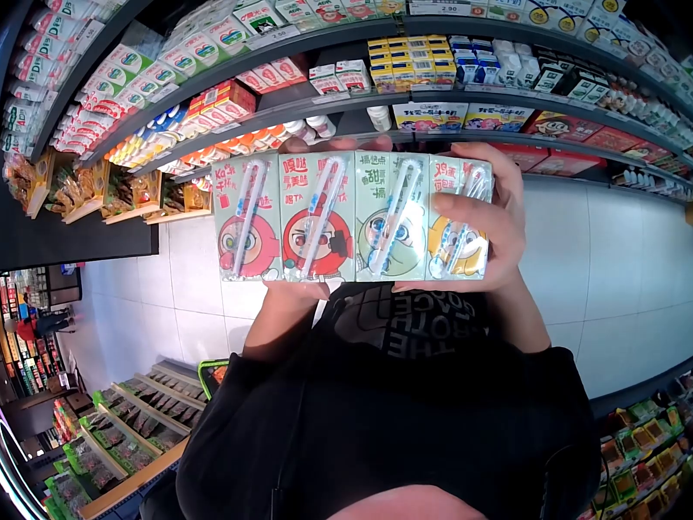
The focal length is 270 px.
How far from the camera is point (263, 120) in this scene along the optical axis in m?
0.700

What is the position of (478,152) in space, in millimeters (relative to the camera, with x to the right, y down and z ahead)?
(95, -77, 164)

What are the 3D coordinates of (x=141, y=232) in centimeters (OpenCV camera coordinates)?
(-160.3, -22.3, 162.1)

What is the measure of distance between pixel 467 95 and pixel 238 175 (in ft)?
2.161

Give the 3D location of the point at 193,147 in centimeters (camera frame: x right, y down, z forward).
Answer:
(-55.8, -41.6, 79.9)

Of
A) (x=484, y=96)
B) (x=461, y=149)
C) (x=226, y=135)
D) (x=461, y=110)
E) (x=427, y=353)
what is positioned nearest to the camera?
(x=461, y=149)

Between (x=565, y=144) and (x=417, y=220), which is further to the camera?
(x=565, y=144)

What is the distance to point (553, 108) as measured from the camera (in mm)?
493

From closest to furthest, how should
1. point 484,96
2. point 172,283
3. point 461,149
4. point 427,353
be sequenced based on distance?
point 461,149
point 427,353
point 484,96
point 172,283

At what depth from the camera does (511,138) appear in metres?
0.765

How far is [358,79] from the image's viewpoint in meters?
0.523

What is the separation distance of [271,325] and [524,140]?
101.2 cm

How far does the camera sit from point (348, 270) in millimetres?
181

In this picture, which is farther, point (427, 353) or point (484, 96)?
point (484, 96)

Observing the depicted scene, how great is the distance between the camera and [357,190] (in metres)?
0.169

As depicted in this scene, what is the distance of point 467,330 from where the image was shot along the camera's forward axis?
271mm

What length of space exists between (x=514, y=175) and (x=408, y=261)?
0.356 feet

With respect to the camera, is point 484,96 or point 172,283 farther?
point 172,283

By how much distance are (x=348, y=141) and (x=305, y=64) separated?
2.174 ft

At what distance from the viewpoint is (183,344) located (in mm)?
1720

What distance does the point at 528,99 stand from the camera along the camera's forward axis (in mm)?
486

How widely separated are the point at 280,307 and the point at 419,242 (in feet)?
0.645

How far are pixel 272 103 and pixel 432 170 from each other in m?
0.676
